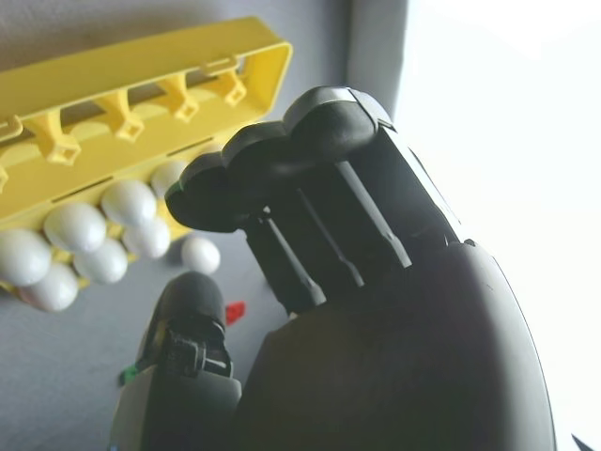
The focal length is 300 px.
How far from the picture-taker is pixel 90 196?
227 millimetres

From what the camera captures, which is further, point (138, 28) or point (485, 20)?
point (485, 20)

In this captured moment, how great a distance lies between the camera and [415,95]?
34.9 cm

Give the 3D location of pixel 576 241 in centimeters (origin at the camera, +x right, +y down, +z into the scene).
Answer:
(29.2, 0.9, 34.2)

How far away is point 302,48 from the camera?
0.321 m

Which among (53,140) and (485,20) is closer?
(53,140)

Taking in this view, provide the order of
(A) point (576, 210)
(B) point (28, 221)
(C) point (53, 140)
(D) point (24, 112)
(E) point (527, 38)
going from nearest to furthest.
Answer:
(D) point (24, 112)
(C) point (53, 140)
(B) point (28, 221)
(E) point (527, 38)
(A) point (576, 210)

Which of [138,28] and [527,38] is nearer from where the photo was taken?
[138,28]

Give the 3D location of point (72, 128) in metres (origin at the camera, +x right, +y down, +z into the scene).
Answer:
(-0.168, -0.072, 0.205)

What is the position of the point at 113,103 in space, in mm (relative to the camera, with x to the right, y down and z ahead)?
(-129, -82, 191)

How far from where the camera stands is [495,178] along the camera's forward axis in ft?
1.201

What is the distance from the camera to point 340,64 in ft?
1.214

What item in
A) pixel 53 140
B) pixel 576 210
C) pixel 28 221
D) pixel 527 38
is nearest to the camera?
pixel 53 140

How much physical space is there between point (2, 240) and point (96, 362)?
22.0cm

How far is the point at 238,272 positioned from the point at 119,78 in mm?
314

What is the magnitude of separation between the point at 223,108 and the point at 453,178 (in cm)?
29.4

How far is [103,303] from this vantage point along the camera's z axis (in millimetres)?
316

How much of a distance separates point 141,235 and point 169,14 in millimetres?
171

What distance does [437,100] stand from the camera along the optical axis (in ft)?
1.119

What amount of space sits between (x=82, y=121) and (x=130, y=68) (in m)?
0.068

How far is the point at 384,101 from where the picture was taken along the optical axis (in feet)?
1.222

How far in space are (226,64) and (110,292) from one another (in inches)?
10.24

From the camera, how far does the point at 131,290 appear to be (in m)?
0.333
